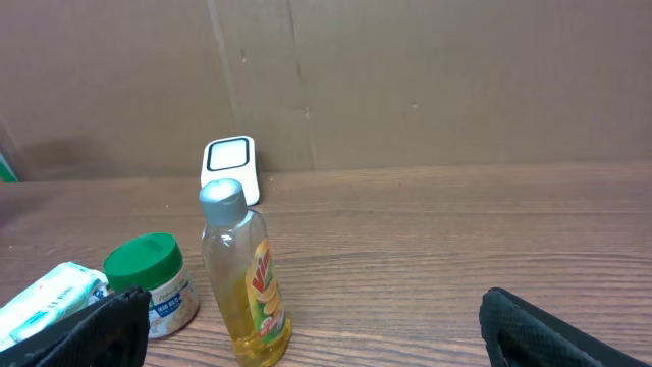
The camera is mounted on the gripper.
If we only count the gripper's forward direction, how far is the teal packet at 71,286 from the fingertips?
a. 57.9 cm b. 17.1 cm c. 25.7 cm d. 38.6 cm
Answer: b. 17.1 cm
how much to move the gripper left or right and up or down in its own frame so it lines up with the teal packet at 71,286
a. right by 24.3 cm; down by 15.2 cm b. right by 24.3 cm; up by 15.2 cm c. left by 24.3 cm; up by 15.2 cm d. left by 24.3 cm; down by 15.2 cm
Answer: d. left by 24.3 cm; down by 15.2 cm
